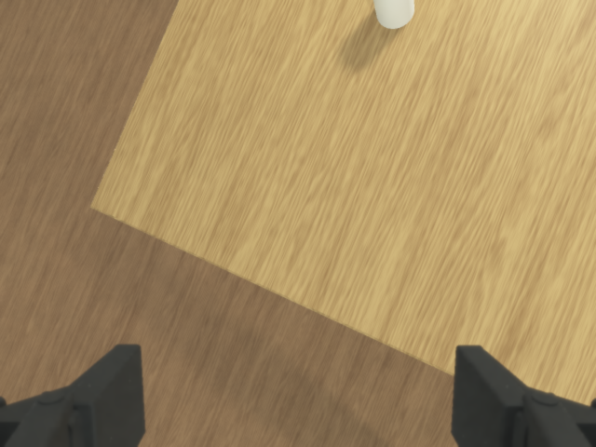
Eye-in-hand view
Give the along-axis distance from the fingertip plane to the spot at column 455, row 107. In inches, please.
roughly 10.5 in
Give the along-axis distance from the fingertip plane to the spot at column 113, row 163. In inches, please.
roughly 13.7 in
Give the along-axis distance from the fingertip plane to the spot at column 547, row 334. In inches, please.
roughly 7.8 in
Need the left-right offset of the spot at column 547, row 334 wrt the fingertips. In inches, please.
right 6.9 in
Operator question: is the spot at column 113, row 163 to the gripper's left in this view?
yes
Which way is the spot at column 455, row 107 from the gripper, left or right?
right
